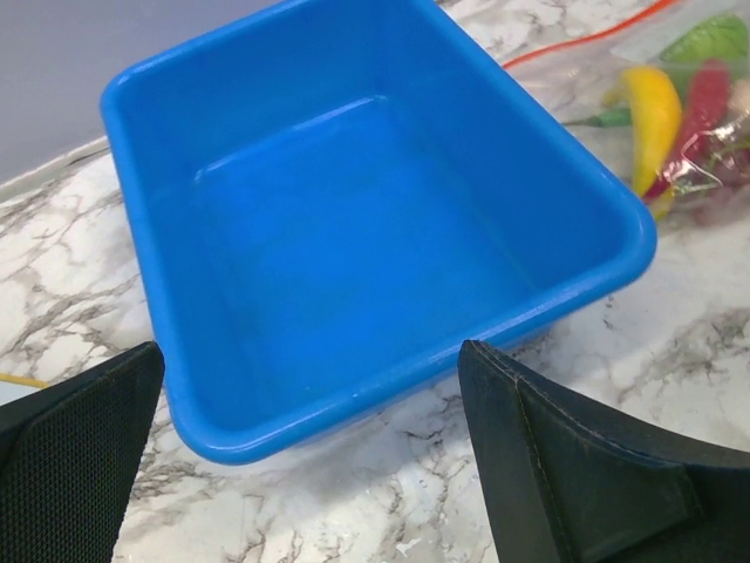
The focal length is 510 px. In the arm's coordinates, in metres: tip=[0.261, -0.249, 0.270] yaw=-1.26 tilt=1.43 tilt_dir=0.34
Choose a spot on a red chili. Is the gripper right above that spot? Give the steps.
Red chili: at (708, 93)
Spot straight below the gripper: (384, 498)
Offset right in the image: about 0.288 m
Offset up in the image: about 0.288 m
Image right, in the arm's axes = (cos(yaw), sin(yaw)) = (cos(-1.26), sin(-1.26)) = (0.306, -0.952)
Image up, in the arm's axes = (-sin(yaw), cos(yaw)) = (0.952, 0.306)
Move = offset right * image right + offset up * image up = 0.288 * (0.306, -0.952) + 0.288 * (0.952, 0.306) = (0.362, -0.186) m
Target = tip + move = (0.261, -0.249) + (0.362, -0.186) = (0.623, -0.435) m
Distance to move = sqrt(0.362^2 + (-0.186)^2) = 0.407 m
Lined up (within 0.02 m)? 0.407 >= 0.02, so no
